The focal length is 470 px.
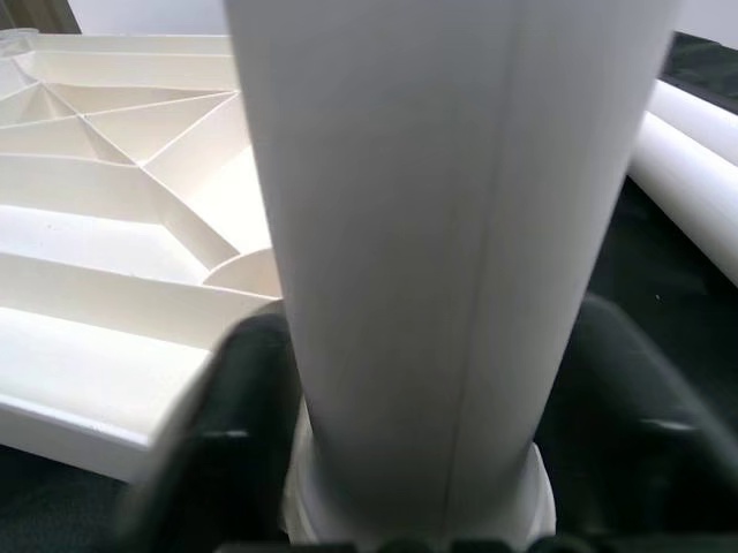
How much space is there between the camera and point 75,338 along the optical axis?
0.15 m

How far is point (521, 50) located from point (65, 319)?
6.73 inches

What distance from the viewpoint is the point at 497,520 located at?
6.7cm

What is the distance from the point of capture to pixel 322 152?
0.167ft

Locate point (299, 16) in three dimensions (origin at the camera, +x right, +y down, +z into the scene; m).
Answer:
(-0.007, -0.024, 0.044)

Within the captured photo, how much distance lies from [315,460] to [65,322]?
13.3 cm

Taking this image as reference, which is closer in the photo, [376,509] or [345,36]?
[345,36]

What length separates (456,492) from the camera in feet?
0.20

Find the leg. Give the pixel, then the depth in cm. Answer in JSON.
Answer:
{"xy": [450, 230], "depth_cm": 5.3}

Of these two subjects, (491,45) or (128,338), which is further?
(128,338)

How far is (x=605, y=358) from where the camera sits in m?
0.06

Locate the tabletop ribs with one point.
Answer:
(108, 169)

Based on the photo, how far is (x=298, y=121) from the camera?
0.05 meters

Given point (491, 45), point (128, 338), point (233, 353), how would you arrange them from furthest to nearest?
point (128, 338), point (233, 353), point (491, 45)

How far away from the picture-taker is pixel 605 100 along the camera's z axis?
47 mm

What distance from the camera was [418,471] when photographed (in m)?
0.06

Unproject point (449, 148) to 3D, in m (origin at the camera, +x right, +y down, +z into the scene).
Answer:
(0.008, -0.013, 0.048)

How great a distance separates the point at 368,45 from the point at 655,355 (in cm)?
5.6
